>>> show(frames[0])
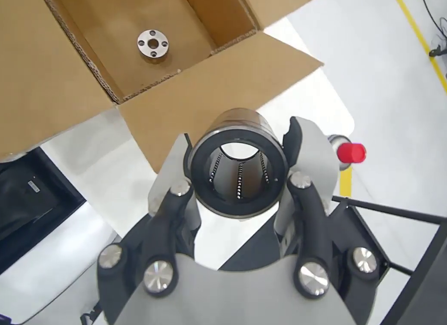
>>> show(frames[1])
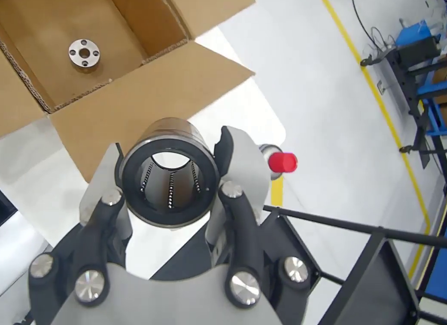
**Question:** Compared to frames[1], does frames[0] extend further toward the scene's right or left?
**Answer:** Left

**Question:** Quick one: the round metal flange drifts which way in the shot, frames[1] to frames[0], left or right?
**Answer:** Right

